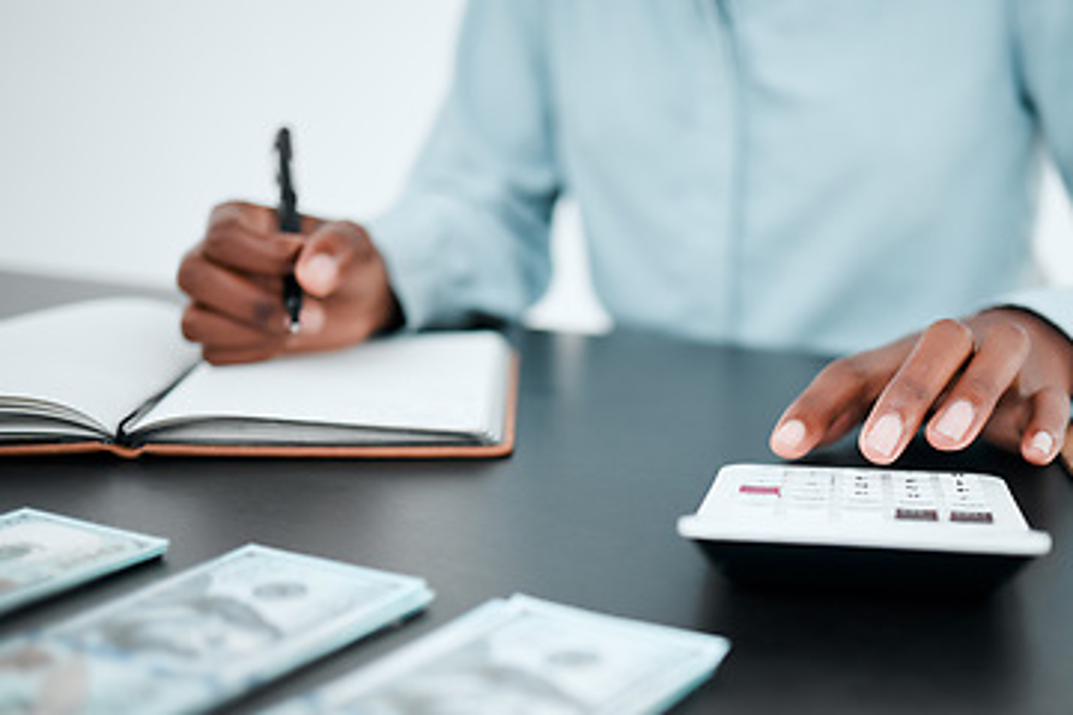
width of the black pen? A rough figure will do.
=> 11 mm.
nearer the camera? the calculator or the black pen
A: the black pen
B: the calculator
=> B
